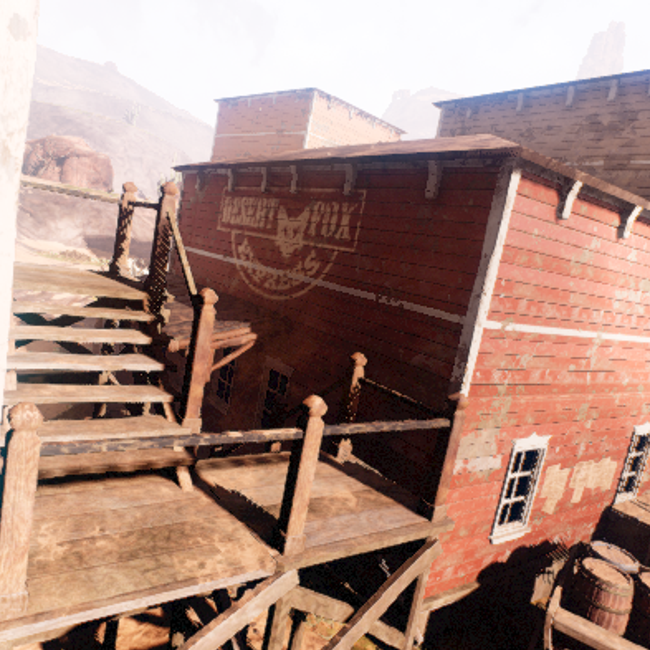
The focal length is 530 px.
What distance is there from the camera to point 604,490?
10618 mm

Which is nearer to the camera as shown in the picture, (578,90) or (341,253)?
(341,253)

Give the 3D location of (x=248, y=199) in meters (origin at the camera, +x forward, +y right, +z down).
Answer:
(11.53, -1.73, -2.77)

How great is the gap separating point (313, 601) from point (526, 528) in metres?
5.95

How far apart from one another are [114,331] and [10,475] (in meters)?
2.66

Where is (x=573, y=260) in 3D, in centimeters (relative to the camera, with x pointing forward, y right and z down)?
(805, 352, -94)

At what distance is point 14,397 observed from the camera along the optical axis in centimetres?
396

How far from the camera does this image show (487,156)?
674cm

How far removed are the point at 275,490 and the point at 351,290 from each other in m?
4.54

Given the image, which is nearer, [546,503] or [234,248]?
[546,503]

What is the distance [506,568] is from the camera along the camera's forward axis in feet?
29.5

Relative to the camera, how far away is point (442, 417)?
4904mm

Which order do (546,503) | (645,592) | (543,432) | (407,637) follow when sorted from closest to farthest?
(407,637), (645,592), (543,432), (546,503)

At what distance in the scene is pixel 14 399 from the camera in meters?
3.95

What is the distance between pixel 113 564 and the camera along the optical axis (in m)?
3.32

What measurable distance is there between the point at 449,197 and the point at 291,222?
12.0 ft

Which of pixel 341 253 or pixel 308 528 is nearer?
pixel 308 528

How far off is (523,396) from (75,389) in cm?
627

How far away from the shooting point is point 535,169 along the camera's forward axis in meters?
6.97

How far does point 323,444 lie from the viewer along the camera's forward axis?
913cm

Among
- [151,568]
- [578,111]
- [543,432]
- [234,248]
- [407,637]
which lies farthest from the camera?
[578,111]

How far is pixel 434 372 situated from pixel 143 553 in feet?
15.9

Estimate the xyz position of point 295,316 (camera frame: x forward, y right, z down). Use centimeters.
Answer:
(995, -61, -16)
